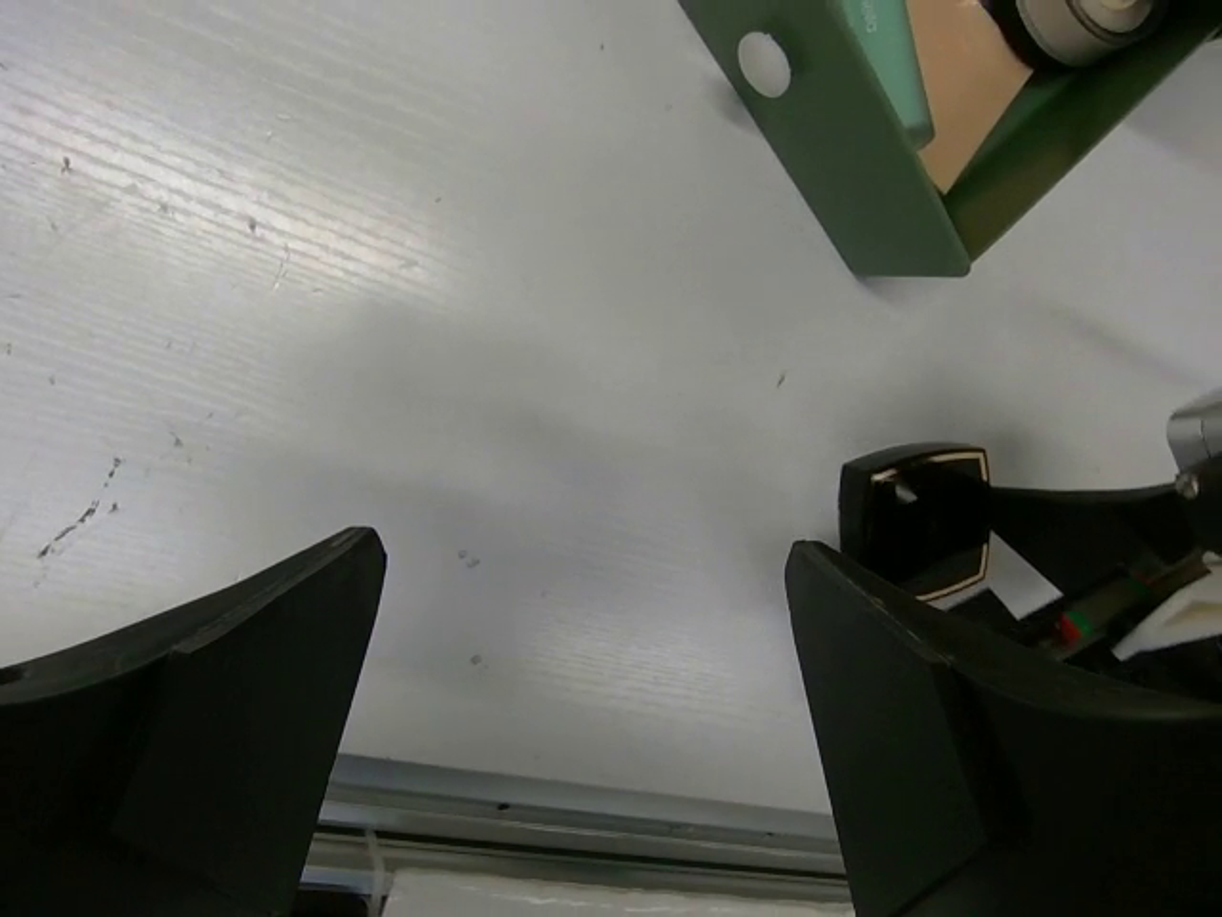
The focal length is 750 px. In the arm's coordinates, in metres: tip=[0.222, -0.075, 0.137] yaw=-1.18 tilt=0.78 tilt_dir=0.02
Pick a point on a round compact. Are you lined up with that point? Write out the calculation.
Round compact: at (1051, 33)
Where the gripper would land, going straight down: (478, 454)
Gap right in the picture ≈ 0.210 m
Gap up in the picture ≈ 0.153 m
Picture right, in the arm's axes = (cos(yaw), sin(yaw)) = (cos(-1.18), sin(-1.18)) = (0.381, -0.925)
Picture up, in the arm's axes = (-sin(yaw), cos(yaw)) = (0.925, 0.381)
Move = gap right × picture right + gap up × picture up = 0.210 × (0.381, -0.925) + 0.153 × (0.925, 0.381) = (0.222, -0.136) m
Target = tip + move = (0.222, -0.075) + (0.222, -0.136) = (0.444, -0.211) m
Length of the move = √(0.222² + (-0.136)²) = 0.260 m
Lined up (within 0.02 m)? 0.260 ≥ 0.02, so no
